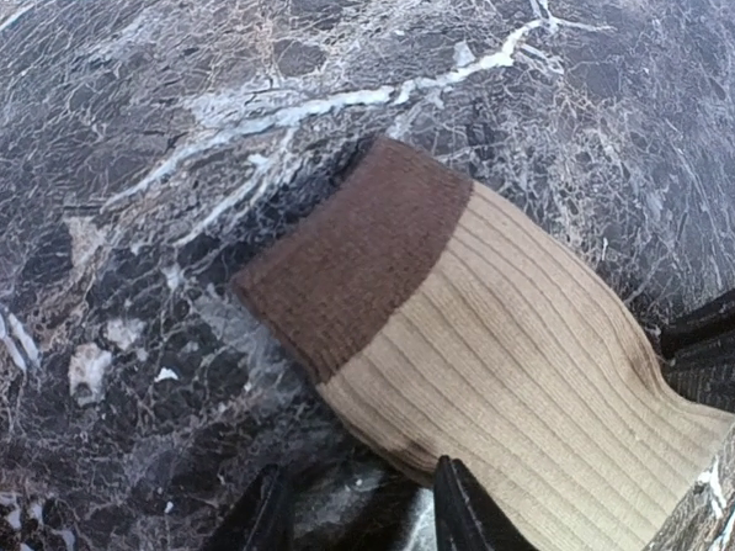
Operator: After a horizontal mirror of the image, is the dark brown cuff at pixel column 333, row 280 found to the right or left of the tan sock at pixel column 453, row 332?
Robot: right
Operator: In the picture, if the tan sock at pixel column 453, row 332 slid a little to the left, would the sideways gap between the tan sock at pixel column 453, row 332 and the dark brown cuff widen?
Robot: no
